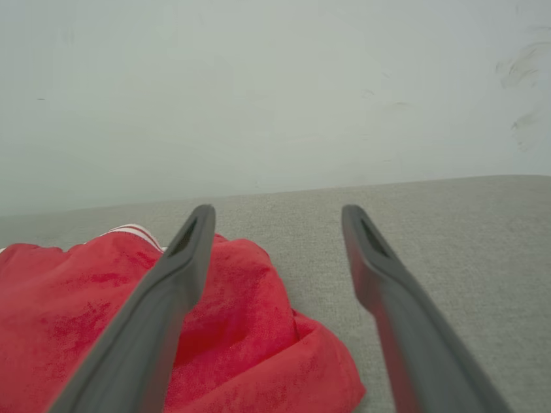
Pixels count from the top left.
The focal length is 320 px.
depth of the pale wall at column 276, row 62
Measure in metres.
The pale wall at column 276, row 62 sits about 0.516 metres away.
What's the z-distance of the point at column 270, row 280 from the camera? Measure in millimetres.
Its depth is about 224 millimetres.
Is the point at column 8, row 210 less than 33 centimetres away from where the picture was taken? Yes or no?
No
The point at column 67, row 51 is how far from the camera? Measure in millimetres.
536 millimetres or so.
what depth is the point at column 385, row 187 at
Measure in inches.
It's roughly 16.9 inches from the lens.
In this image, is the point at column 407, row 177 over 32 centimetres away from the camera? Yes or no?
Yes
